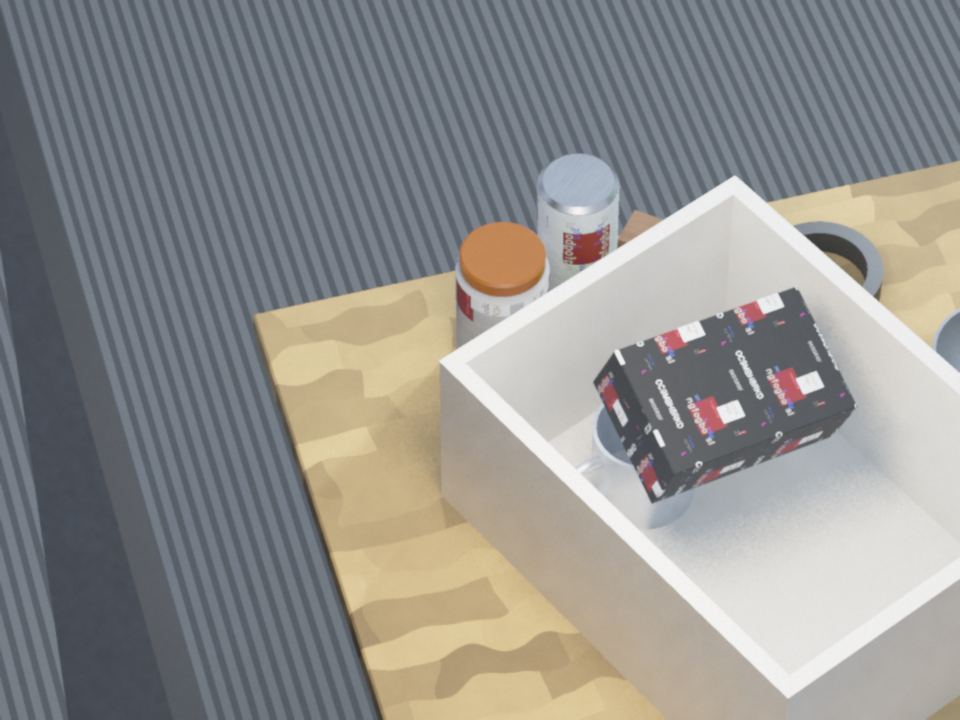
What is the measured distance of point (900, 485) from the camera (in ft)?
10.571

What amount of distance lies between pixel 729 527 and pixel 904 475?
0.145 metres

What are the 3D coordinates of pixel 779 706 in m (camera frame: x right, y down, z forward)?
(0.216, 0.249, 2.917)

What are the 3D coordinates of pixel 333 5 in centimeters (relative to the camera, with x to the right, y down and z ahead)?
(-16.4, -39.6, 452.9)

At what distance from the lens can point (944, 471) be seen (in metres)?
3.153

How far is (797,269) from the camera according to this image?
317.8cm

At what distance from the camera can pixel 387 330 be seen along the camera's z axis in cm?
333.4

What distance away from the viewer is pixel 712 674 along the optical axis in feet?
9.784

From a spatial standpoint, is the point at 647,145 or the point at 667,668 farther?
the point at 647,145

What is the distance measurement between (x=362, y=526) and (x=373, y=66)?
1342 mm

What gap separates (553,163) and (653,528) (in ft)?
1.031

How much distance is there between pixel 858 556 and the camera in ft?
10.445

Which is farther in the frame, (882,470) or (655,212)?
(655,212)

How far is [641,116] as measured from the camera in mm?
4422

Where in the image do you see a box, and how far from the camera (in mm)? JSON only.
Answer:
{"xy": [724, 394], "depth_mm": 3070}

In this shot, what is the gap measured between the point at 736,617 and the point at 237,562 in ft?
3.277

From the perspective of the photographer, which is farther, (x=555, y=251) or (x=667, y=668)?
(x=555, y=251)

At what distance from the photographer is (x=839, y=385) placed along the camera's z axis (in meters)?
3.097
